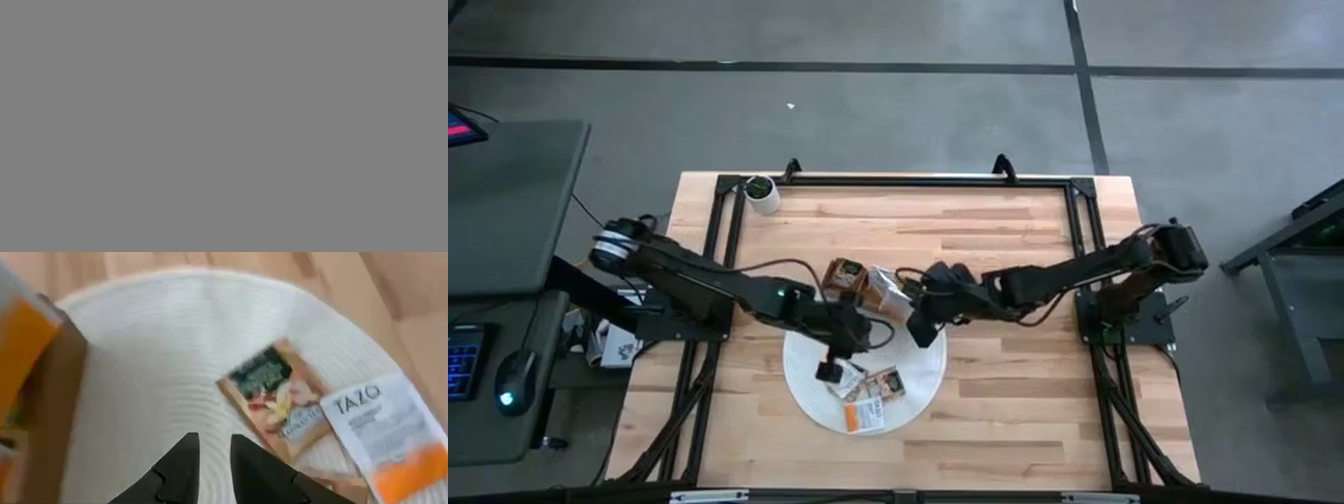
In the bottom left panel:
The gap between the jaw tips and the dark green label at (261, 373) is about 4.8 inches.
